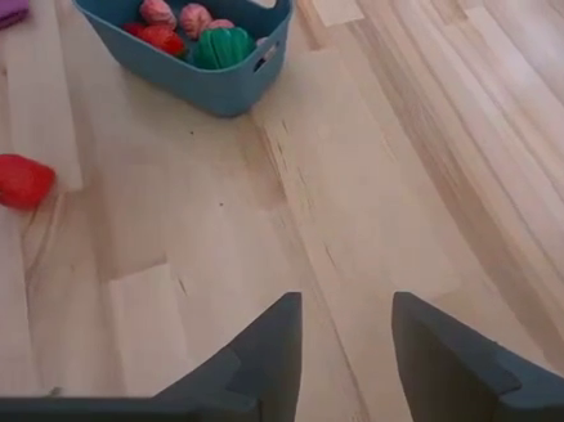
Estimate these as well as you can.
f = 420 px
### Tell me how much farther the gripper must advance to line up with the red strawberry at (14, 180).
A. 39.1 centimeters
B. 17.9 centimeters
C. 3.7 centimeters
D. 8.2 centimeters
B.

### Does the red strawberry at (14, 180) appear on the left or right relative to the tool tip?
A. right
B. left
B.

